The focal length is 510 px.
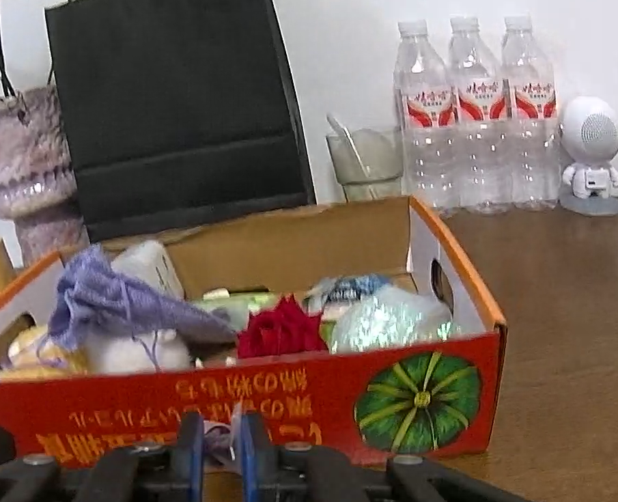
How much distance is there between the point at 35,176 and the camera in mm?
530

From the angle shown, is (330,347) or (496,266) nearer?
(330,347)

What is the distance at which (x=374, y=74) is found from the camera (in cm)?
57.7

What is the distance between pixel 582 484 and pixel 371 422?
0.111 meters

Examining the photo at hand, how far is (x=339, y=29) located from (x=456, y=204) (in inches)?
9.61

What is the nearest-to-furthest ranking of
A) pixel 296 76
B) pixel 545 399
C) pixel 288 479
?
pixel 288 479
pixel 545 399
pixel 296 76

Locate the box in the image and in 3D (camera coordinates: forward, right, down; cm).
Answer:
(118,419), at (22.2, -9.0, 8.1)

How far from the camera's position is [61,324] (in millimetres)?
265

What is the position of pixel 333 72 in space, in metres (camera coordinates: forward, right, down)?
(0.580, 0.034, -0.212)

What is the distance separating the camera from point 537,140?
20.94 inches

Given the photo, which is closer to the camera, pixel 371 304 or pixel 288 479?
pixel 288 479

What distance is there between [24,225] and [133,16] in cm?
29.0

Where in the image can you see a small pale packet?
(222,434)

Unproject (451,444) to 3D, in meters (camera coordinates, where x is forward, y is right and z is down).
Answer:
(0.226, 0.071, 0.090)

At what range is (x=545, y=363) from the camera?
291 millimetres

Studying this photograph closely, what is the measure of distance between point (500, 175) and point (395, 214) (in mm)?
217

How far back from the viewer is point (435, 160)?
1.822 feet

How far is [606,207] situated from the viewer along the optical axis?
1.736 ft

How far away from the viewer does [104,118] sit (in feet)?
1.658
